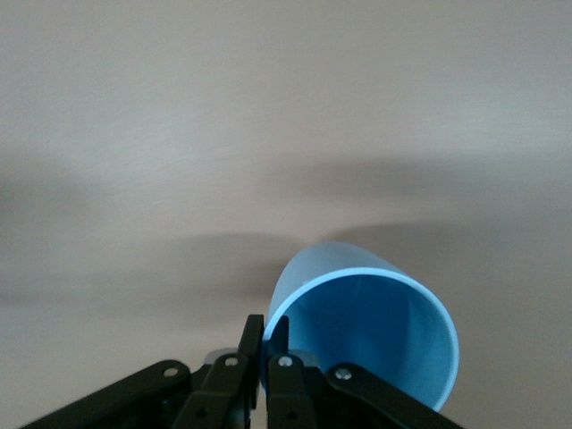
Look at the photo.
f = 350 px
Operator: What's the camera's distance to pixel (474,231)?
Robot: I'd say 10.8 inches.
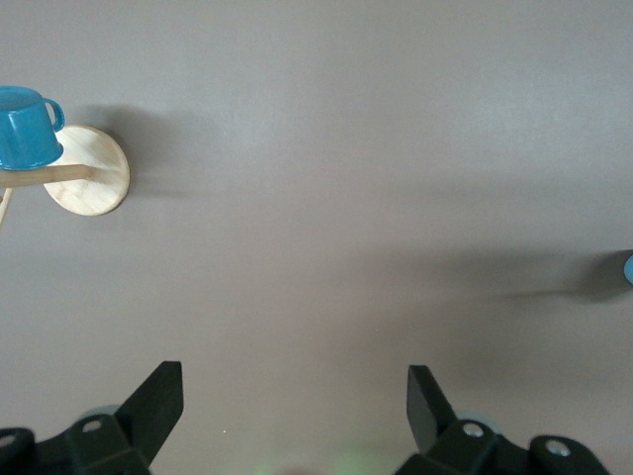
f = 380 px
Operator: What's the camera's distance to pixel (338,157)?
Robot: I'd say 21.6 inches.
